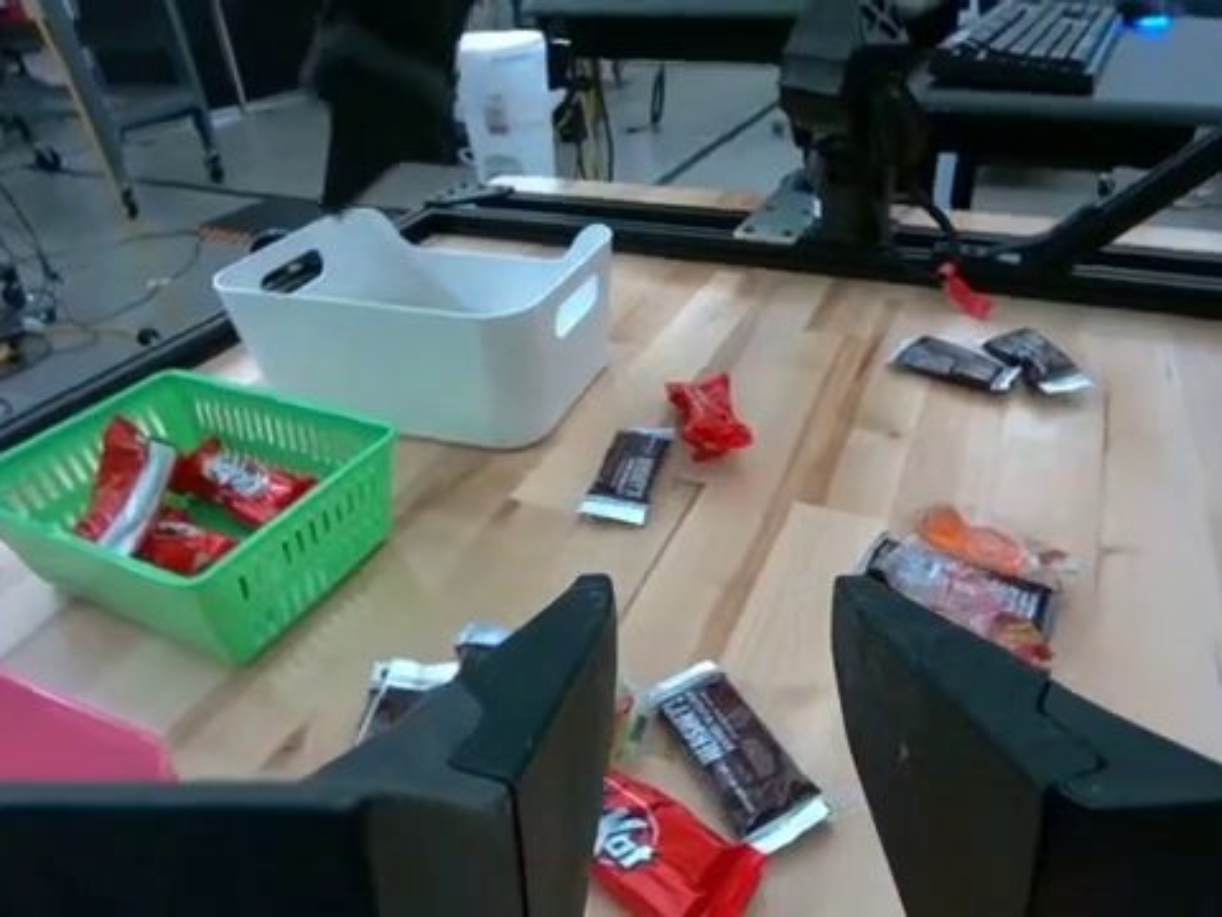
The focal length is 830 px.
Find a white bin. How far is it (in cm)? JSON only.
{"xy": [449, 342], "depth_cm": 40.1}
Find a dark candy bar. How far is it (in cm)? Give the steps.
Position in the image: (777, 806)
Endpoints: (706, 776), (770, 734)
Apparent span = √((770 − 706)² + (776 − 734)²) = 77 px
Actual span ≈ 2.5 cm
Distance from the camera = focal length × actual span ÷ apparent span = 830 × 2.5 ÷ 77 = 26.9 cm
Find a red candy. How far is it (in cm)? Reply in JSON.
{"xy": [714, 431], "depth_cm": 41.0}
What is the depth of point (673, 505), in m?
0.393
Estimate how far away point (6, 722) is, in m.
0.246
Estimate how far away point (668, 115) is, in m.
4.004
